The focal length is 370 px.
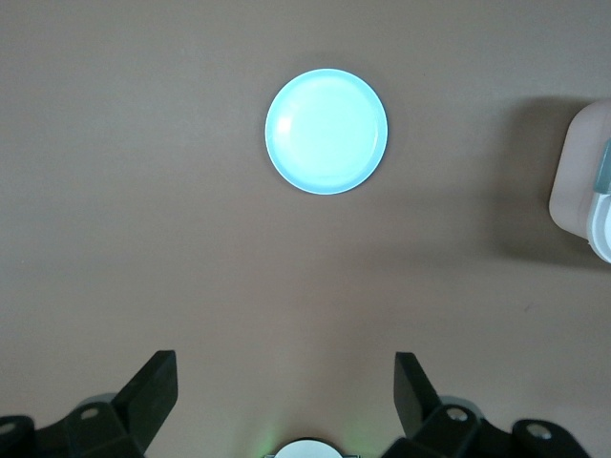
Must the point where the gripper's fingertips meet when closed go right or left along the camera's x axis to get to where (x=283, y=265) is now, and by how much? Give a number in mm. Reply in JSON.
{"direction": "left", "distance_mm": 33}

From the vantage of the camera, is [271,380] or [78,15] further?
[271,380]

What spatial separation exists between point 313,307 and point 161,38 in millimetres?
491

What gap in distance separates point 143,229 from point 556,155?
0.674 metres

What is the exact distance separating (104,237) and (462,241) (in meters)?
0.603

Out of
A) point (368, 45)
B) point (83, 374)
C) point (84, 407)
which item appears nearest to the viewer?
point (84, 407)

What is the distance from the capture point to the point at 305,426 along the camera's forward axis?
2.287ft

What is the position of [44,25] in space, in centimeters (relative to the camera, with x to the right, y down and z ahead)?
(-40.2, -31.6, 56.0)

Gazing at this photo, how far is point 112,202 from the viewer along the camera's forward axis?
0.617 m

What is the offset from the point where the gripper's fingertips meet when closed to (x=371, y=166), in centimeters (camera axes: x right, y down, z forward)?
(10.8, -16.5, 40.6)

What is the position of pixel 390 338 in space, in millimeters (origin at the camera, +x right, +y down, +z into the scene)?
(144, 185, 648)

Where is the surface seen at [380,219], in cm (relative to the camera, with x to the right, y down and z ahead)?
(11.7, -2.1, 60.3)

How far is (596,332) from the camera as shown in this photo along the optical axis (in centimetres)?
62.8

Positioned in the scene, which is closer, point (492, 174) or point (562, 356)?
point (492, 174)

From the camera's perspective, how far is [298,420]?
0.695 metres

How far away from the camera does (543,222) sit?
591 mm

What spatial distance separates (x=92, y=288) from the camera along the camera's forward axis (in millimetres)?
654

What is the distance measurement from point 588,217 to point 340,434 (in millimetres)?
551

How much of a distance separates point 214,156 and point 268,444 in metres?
0.549

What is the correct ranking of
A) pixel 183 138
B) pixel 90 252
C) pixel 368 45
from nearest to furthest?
pixel 368 45, pixel 183 138, pixel 90 252

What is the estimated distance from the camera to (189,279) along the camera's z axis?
0.641m

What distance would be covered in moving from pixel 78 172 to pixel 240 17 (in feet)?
1.182

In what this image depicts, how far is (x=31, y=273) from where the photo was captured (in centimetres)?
65.2

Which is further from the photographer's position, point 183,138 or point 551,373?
point 551,373

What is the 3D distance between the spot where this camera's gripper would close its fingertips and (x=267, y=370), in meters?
0.547

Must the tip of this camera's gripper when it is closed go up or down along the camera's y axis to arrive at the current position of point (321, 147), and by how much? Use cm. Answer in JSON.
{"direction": "up", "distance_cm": 19.5}

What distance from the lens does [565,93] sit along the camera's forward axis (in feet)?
1.794
